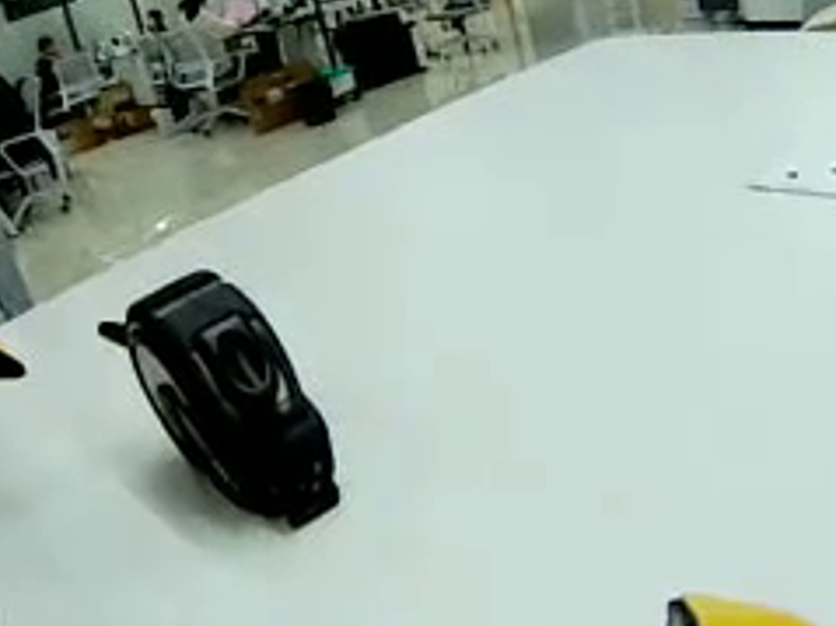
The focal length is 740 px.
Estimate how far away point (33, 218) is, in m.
4.333
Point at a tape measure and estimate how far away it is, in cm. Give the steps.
Position in the image: (232, 389)
Opposite edges: (158, 287), (311, 521)
Size in the image = √((311 - 158)² + (521 - 287)²) = 280 px
Real size ≈ 10.9 cm
Distance from the camera = focal length · real size / size in the image = 740 · 10.9 / 280 = 28.8 cm
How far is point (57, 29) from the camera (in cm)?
529.3
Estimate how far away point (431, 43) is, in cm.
510.3
